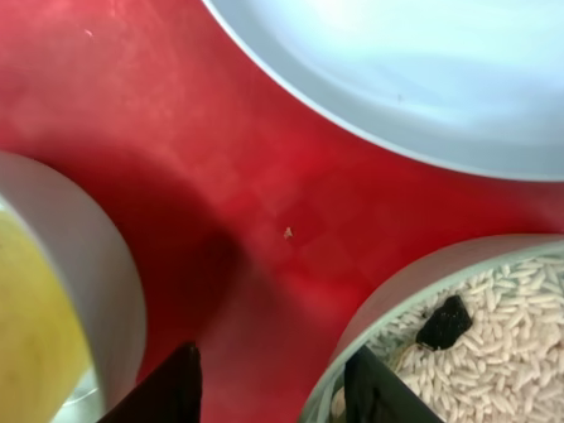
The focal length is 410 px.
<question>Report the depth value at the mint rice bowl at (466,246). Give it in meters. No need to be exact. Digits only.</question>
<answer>0.11</answer>
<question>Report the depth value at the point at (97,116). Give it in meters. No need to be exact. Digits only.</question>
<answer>0.12</answer>
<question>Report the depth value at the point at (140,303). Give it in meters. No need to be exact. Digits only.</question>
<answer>0.13</answer>
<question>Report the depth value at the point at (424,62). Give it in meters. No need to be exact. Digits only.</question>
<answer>0.11</answer>
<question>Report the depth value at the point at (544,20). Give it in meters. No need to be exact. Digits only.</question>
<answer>0.10</answer>
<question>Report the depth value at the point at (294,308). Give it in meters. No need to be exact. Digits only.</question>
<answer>0.13</answer>
